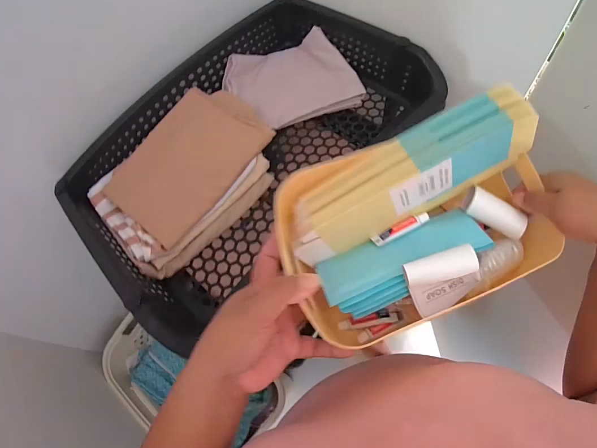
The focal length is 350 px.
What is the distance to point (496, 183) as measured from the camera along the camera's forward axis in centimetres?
32.1

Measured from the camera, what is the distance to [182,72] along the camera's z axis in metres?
0.514

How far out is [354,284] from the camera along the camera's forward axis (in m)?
0.297

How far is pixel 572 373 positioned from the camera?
0.262m

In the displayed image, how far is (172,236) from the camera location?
45.3 cm

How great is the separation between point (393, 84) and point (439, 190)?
1.025ft

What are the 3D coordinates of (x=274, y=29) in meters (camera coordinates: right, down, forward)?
(-0.059, -0.374, 0.598)

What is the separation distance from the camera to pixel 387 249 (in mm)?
311

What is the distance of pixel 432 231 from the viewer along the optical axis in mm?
311

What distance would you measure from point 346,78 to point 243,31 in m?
0.204

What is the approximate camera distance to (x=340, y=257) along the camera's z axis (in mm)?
329

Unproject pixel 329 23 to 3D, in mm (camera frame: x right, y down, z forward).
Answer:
(41, -352, 536)

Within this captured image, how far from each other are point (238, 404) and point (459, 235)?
248mm

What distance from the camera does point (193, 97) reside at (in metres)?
0.526

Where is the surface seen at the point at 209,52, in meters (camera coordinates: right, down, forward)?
(-0.158, -0.289, 0.525)
